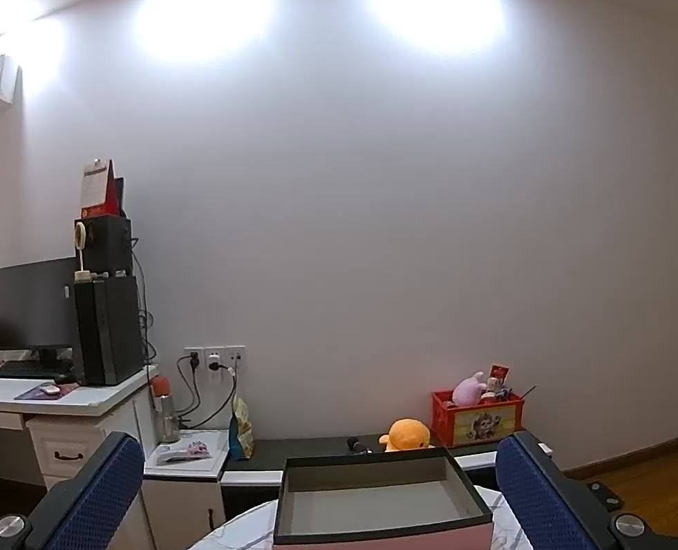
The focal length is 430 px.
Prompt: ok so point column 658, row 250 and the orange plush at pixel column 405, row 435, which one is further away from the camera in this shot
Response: Point column 658, row 250

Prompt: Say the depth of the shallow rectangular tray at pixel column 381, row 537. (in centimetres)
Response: About 43.4 cm

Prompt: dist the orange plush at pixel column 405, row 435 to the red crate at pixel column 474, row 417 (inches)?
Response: About 11.3 in

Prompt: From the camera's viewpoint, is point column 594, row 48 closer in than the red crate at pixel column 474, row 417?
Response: No

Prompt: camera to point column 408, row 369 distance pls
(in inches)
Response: About 64.5 in

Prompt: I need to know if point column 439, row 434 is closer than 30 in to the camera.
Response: No

